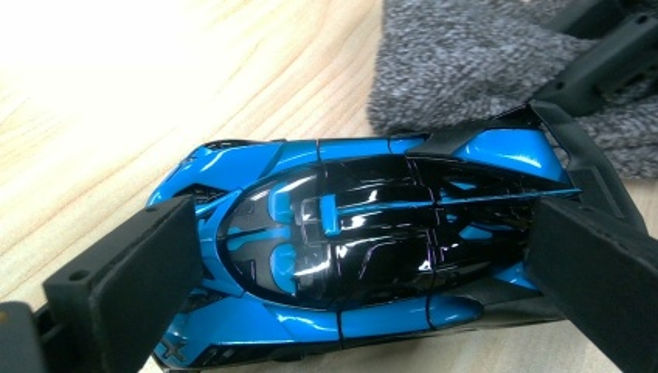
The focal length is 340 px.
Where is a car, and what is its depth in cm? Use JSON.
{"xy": [363, 232], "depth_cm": 8.5}
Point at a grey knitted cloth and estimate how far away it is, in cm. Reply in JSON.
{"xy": [469, 55], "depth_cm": 11.3}
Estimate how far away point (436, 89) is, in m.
0.115
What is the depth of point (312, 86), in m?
0.155
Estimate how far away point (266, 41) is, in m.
0.168
